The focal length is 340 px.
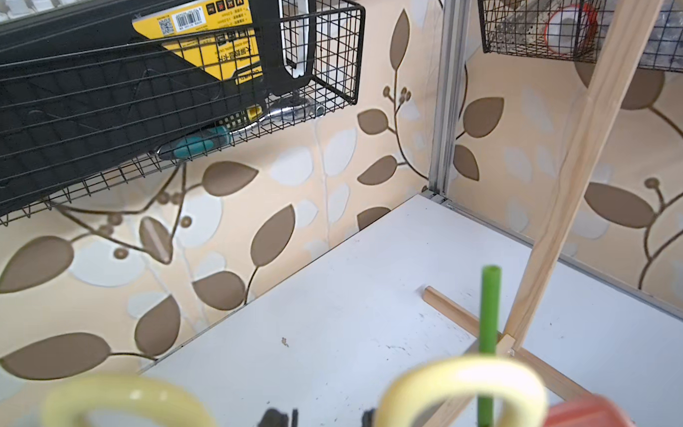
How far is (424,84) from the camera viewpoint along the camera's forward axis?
0.68 metres

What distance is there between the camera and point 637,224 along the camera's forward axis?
0.56 metres

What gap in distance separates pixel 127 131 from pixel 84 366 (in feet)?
1.28

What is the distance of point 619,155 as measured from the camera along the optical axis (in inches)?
21.61

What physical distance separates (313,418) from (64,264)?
354 mm

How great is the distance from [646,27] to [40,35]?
1.214 ft

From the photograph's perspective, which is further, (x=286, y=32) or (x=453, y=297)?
(x=453, y=297)

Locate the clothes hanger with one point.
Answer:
(137, 394)

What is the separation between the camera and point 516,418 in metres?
0.07

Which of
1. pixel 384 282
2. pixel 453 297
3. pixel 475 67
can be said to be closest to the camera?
pixel 453 297

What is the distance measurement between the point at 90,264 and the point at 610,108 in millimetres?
552

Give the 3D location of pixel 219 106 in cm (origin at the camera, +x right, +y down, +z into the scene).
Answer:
(-9.8, -8.0, 26.9)

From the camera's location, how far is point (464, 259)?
60.8 centimetres

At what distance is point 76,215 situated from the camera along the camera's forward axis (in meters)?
0.38

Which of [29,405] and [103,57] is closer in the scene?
[103,57]

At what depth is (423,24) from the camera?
627 millimetres

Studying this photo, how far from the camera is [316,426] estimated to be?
0.40 metres

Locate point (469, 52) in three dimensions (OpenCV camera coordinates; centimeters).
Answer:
(24.2, -28.6, 67.3)
